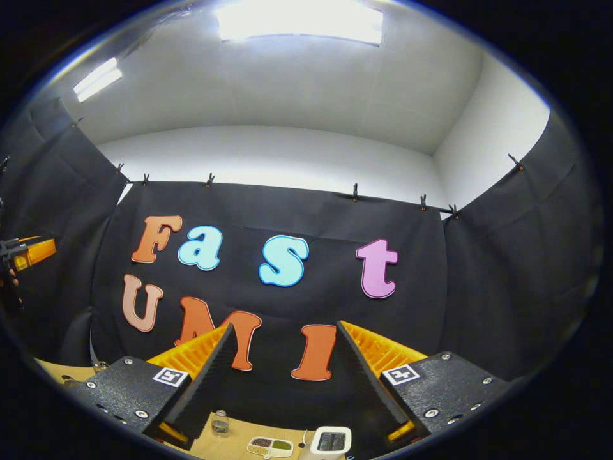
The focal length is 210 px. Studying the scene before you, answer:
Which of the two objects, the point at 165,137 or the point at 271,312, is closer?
the point at 271,312

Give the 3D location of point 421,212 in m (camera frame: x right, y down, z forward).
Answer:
(0.570, -0.100, 0.900)

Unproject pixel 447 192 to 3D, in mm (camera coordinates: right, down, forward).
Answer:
(1292, -385, 1510)

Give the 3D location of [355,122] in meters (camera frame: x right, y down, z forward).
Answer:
(0.499, -1.173, 1.694)

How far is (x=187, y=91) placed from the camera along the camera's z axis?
4.194 ft

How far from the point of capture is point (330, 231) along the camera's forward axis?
85.0cm

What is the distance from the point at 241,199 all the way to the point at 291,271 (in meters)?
0.489

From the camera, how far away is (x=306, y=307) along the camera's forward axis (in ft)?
2.310

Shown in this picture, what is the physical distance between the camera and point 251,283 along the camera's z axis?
74.3cm

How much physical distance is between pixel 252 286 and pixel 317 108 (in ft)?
5.873

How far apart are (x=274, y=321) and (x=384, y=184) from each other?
1506mm

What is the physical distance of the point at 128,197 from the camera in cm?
103.6

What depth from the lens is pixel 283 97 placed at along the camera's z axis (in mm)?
1490

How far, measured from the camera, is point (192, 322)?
2.163 feet

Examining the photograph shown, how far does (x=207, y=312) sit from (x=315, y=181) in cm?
134.7

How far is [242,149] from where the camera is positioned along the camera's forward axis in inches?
67.86

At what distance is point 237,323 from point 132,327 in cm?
63.3

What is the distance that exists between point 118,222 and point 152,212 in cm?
31.2

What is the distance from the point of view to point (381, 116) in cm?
153.2

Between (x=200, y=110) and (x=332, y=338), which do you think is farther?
(x=200, y=110)

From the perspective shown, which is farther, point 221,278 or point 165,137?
point 165,137
